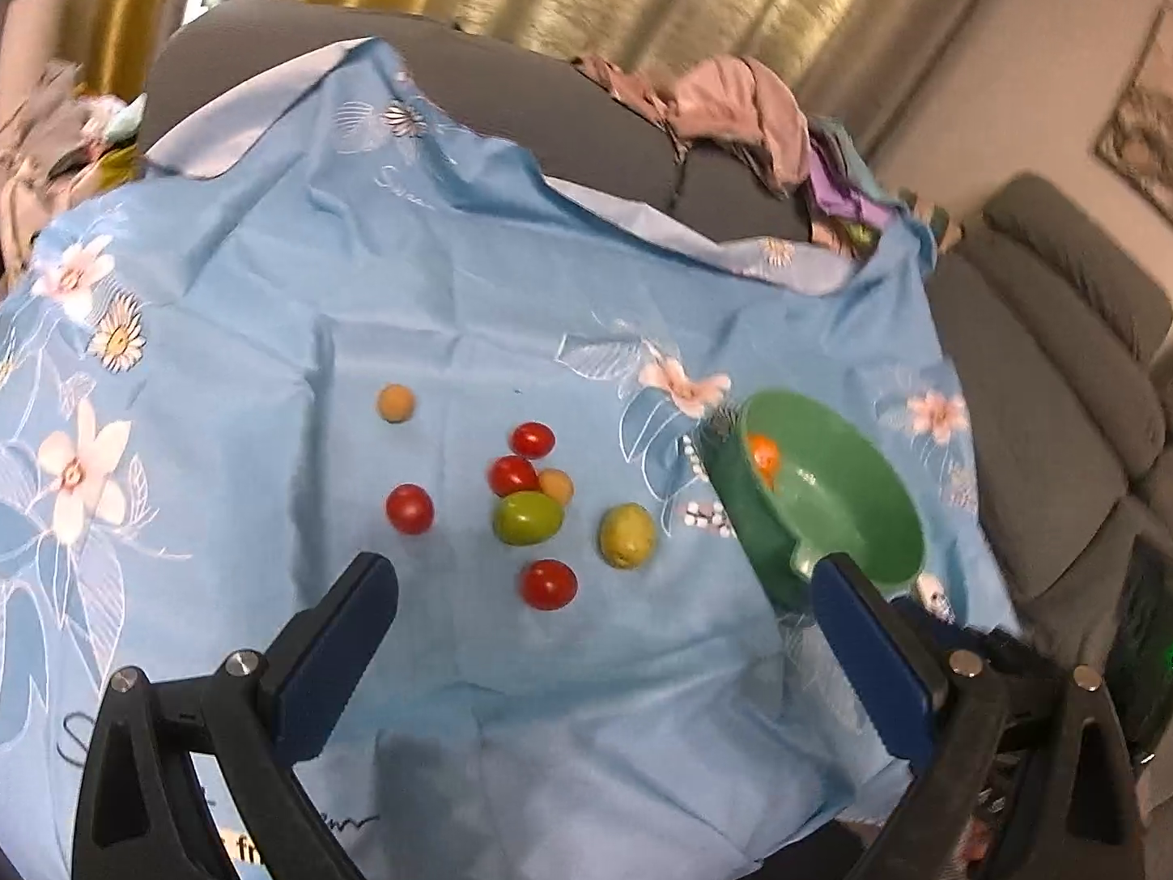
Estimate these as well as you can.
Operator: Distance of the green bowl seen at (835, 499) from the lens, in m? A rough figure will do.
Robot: about 0.45 m
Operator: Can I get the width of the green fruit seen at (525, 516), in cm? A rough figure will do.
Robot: about 4 cm
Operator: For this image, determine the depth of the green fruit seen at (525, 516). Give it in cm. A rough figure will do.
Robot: about 28 cm
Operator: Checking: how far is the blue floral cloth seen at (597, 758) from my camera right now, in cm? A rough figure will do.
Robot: about 20 cm
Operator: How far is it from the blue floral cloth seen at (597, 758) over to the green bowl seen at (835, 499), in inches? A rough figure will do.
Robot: about 14 in
